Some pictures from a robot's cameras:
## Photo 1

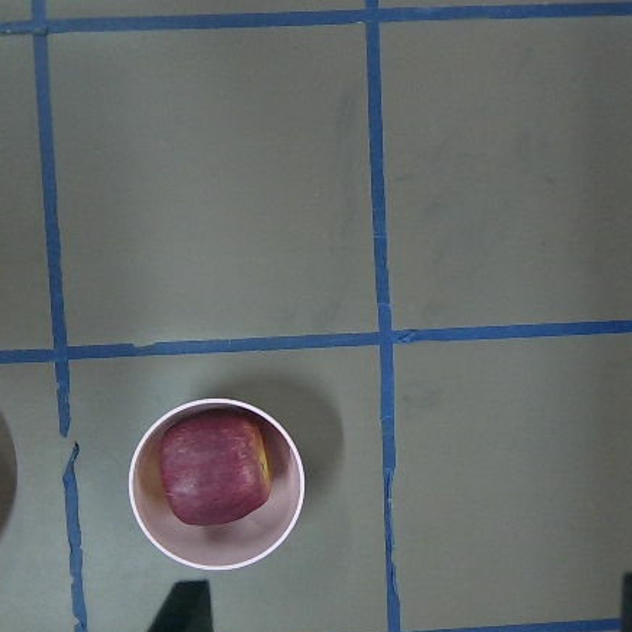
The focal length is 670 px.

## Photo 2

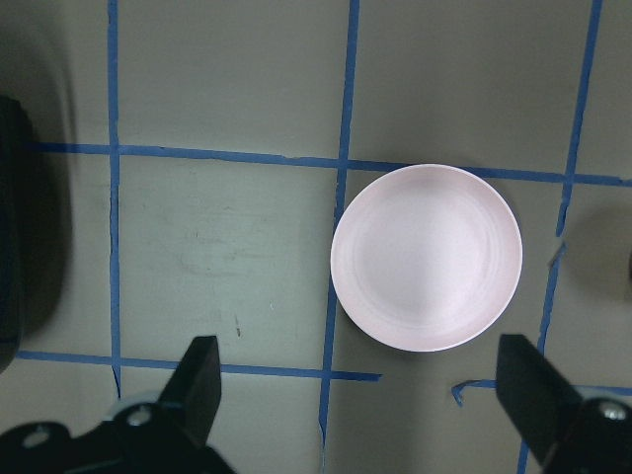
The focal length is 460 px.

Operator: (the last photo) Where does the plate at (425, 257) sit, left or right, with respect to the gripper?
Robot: Right
